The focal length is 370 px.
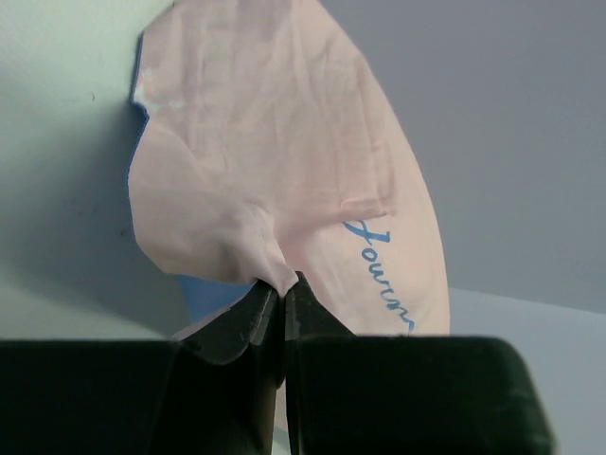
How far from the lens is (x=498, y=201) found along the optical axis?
2.263 feet

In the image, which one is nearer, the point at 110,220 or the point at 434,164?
the point at 110,220

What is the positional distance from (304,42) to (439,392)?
354mm

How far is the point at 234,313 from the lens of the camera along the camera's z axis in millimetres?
96

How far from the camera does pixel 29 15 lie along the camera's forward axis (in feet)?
0.731

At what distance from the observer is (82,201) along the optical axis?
10.23 inches

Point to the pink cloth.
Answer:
[284,171]

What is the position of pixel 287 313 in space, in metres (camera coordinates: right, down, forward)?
(-0.003, 0.021, 0.099)

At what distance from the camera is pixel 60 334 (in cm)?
25.4

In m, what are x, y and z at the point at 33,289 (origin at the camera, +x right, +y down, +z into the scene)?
(-0.172, 0.036, 0.237)

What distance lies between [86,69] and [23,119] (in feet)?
0.190

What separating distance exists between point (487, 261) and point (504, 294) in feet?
0.561

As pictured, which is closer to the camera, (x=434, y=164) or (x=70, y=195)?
(x=70, y=195)

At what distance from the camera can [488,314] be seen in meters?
0.979

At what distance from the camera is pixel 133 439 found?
0.094 feet

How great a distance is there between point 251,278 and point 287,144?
0.633 ft

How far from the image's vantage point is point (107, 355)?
33 millimetres

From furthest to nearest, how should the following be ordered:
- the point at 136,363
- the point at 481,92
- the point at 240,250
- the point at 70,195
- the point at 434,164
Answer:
the point at 434,164 > the point at 481,92 > the point at 70,195 > the point at 240,250 > the point at 136,363
